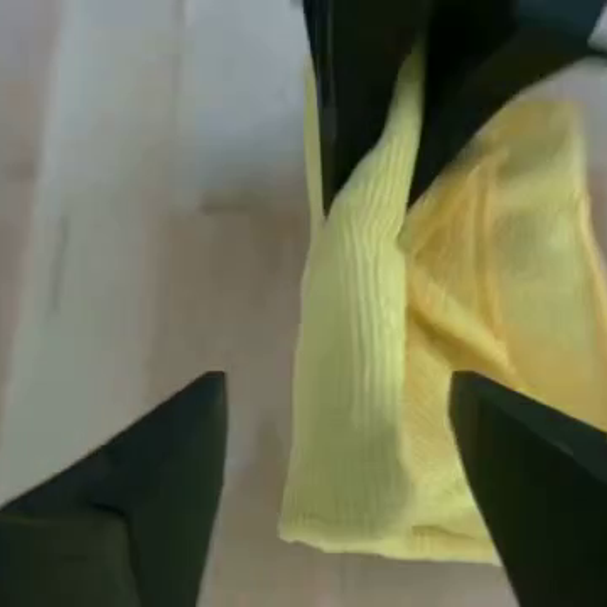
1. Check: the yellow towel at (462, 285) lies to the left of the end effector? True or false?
false
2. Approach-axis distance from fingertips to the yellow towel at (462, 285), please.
around 2.4 inches
